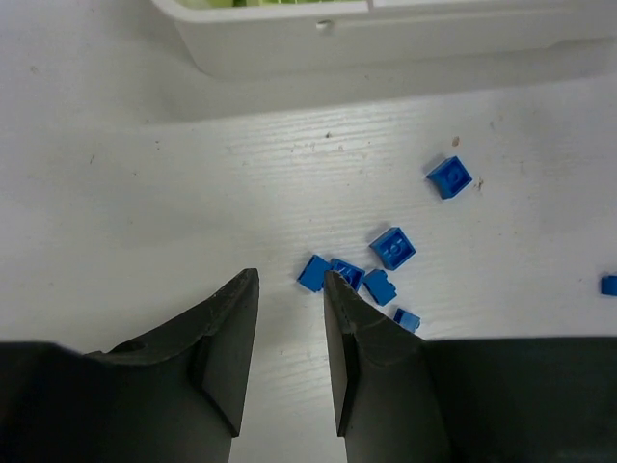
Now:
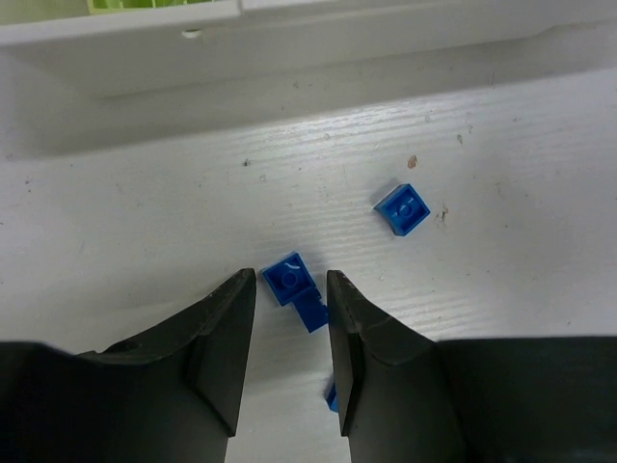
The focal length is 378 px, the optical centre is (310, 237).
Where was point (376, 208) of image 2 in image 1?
[428, 176]
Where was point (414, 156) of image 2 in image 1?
[457, 137]
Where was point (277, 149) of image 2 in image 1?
[352, 125]
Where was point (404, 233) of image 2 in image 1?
[451, 196]
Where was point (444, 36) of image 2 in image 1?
[485, 43]
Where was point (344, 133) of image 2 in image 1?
[403, 116]
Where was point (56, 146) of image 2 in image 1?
[182, 113]
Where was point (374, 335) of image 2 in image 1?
on the gripper
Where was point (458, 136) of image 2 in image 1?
[491, 123]
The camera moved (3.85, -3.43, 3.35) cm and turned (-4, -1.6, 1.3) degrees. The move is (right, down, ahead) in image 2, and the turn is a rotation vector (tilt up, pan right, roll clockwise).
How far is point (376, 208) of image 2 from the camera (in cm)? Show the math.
Match in image 1: (428, 176)
Lens distortion: small
With the camera's turn undone = (428, 176) rotated by (4, 1.6, -1.3) degrees = (440, 145)
Shift in x = 440 - 376 = 64 px
Pixels from centre = 440 - 310 = 130 px
Depth = (focal length · move right - pixels from centre · move ahead) / shift = (378 · 3.85 - 130 · 3.35) / 64 = (1455.3 - 435.5) / 64 = 1019.8 / 64 = 15.9 cm
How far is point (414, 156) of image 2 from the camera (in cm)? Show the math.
Match in image 1: (457, 137)
Lens distortion: small
With the camera's turn undone = (457, 137) rotated by (4, 1.6, -1.3) degrees = (470, 103)
Shift in x = 470 - 414 = 56 px
Pixels from centre = 470 - 310 = 160 px
Depth = (focal length · move right - pixels from centre · move ahead) / shift = (378 · 3.85 - 160 · 3.35) / 56 = (1455.3 - 536) / 56 = 919.3 / 56 = 16.4 cm
